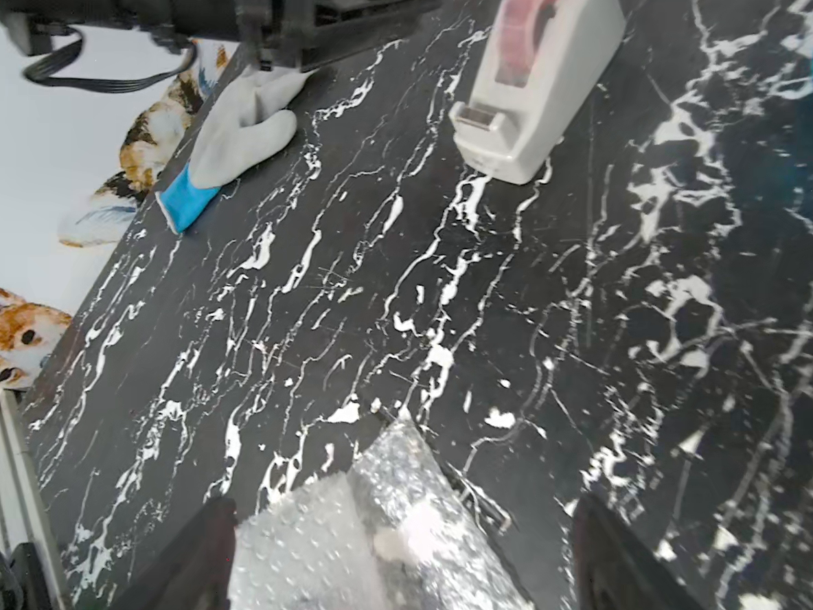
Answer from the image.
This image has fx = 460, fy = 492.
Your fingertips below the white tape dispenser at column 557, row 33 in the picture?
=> yes
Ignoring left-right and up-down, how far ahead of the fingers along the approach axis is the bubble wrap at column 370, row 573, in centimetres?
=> about 7.5 cm
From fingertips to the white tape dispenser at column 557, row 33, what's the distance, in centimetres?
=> about 23.9 cm
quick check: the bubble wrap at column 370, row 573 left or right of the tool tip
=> left
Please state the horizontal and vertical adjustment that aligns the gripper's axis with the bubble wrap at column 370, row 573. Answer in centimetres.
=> left by 1.8 cm; down by 14.5 cm
